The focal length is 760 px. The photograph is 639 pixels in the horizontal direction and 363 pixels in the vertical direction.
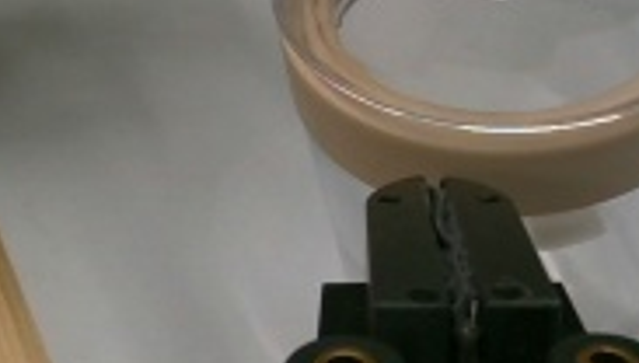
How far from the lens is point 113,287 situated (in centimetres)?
21.6

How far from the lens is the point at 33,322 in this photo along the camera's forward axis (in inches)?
8.43

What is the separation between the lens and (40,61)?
284 millimetres

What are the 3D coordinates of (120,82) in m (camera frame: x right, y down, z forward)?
(-0.069, -0.035, 0.270)

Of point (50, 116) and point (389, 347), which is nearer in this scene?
point (389, 347)

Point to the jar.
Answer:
[522,33]

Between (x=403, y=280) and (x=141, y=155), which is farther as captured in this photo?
(x=141, y=155)

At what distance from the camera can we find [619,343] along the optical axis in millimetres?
70

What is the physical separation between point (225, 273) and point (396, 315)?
0.456 ft

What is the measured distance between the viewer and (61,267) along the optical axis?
224mm

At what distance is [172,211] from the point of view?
0.23 metres

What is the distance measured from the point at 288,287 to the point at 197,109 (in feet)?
0.26

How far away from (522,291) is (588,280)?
0.12 m

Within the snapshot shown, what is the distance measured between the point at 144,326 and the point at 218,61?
10.3 centimetres

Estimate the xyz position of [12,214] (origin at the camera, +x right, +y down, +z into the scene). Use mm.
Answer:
(-94, 10, 239)

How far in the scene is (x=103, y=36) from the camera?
0.29 metres

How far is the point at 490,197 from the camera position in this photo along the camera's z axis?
0.335ft

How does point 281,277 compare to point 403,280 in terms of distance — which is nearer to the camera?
point 403,280
